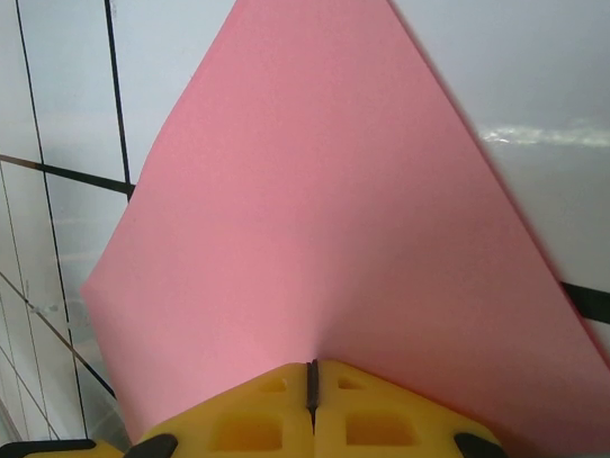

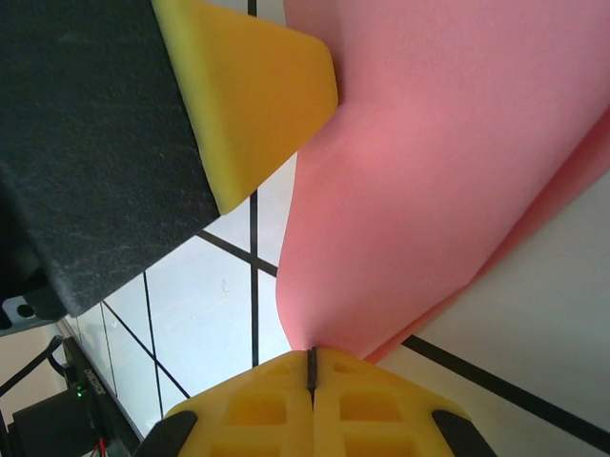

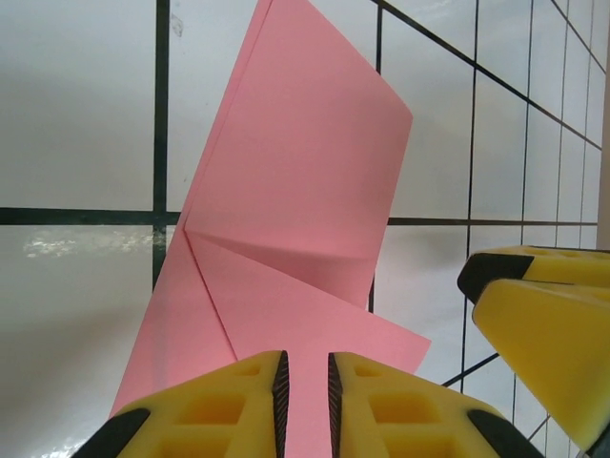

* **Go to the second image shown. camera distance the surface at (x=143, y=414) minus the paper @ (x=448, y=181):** 0.204 m
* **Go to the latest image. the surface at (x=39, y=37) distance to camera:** 0.087 m
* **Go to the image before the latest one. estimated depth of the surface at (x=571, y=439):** 0.066 m
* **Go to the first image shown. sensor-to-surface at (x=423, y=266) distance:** 0.072 m
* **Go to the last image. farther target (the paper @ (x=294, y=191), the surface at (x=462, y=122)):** the surface at (x=462, y=122)
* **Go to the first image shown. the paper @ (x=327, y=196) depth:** 0.084 m
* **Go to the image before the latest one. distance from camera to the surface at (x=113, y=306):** 0.271 m
